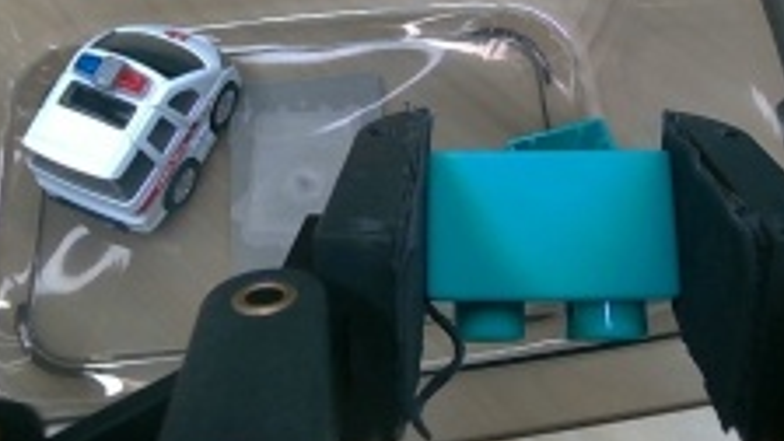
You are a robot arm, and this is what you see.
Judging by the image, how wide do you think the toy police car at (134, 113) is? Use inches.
Roughly 1.8 in.

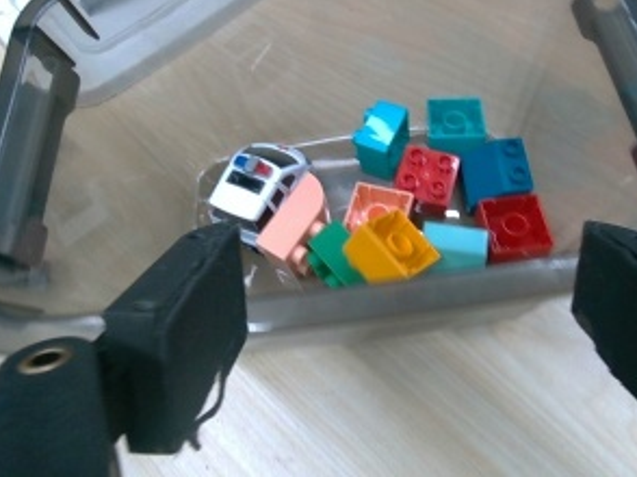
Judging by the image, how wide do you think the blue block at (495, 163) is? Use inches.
Roughly 1.4 in.

